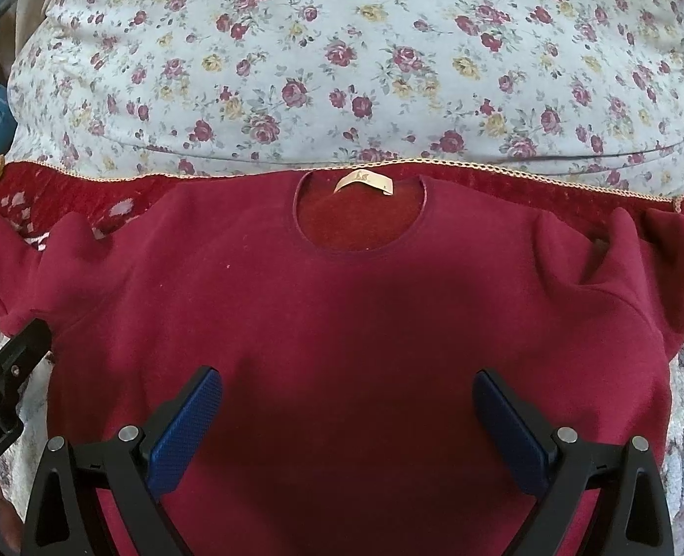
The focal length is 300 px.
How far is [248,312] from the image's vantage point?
158 mm

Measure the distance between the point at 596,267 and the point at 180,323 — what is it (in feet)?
0.86

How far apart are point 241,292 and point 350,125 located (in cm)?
19.4

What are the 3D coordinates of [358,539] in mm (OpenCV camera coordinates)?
(6, 97, 81)

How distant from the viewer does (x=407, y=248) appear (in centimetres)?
18.3

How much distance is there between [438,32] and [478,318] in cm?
26.9

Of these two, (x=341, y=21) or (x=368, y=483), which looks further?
(x=341, y=21)

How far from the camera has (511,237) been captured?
0.609 feet

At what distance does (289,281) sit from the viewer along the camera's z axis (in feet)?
0.56

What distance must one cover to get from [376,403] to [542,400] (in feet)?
0.24

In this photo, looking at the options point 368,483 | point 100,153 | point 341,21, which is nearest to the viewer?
point 368,483

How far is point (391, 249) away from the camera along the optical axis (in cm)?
18.4

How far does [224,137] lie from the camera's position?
0.927 feet

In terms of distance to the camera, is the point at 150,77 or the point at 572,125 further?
the point at 150,77

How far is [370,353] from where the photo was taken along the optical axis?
0.14 meters

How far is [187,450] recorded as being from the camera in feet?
0.26

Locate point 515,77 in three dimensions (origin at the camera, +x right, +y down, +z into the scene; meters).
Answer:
(0.171, -0.200, 0.214)

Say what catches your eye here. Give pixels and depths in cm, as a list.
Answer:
- rose-printed white quilt [353,55]: 23.0 cm
- dark red fleece sweatshirt [353,326]: 15.0 cm
